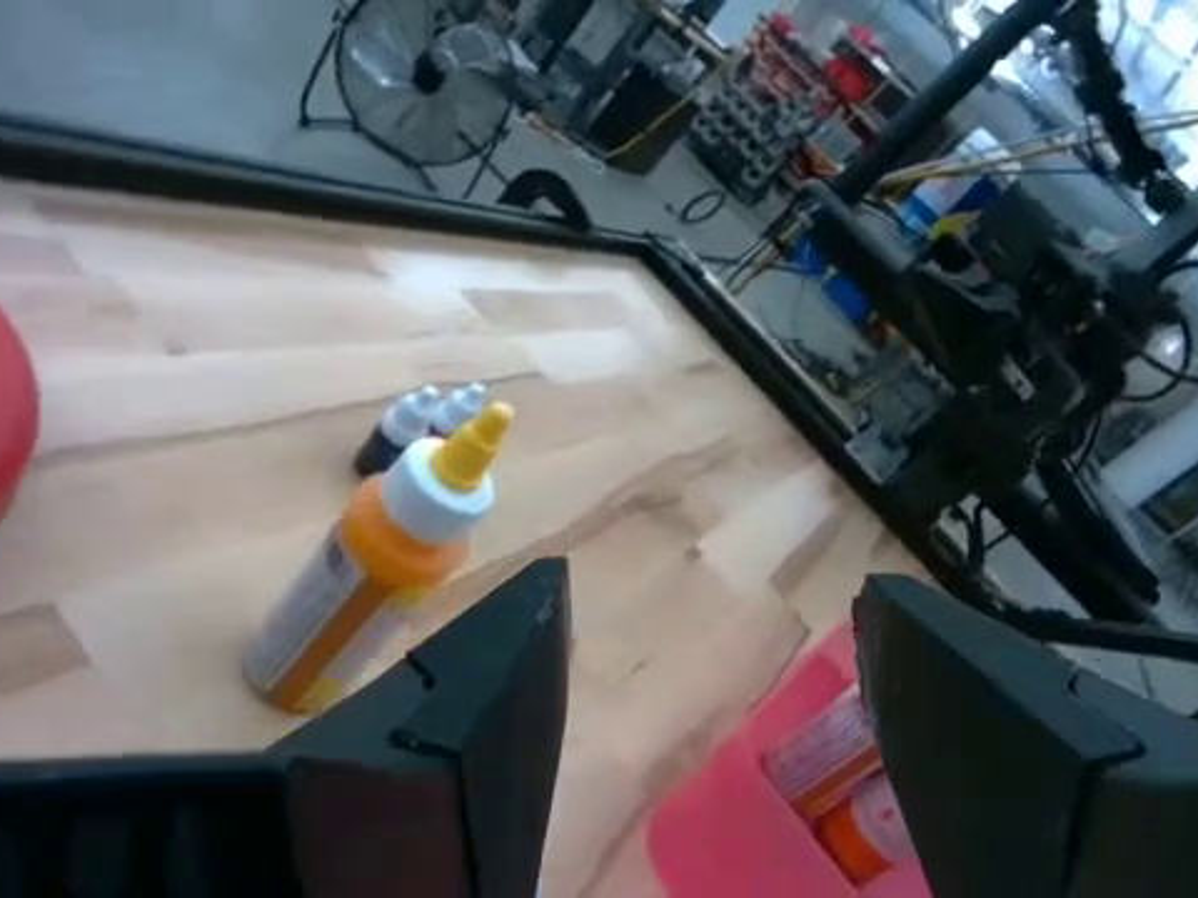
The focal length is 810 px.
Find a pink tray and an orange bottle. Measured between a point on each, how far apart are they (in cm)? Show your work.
Pink tray: pixel (732, 846), depth ≈ 29.0 cm
Orange bottle: pixel (388, 552), depth ≈ 22.0 cm
Difference across the image ≈ 15.3 cm
Depth difference = 29.0 - 22.0 = 7.0 cm
Total distance = sqrt(difference across the image^2 + depth difference^2) = sqrt(15.3^2 + 7.0^2) = 16.8 cm
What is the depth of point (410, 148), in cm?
284.0
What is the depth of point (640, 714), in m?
0.370
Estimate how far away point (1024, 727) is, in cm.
6.5
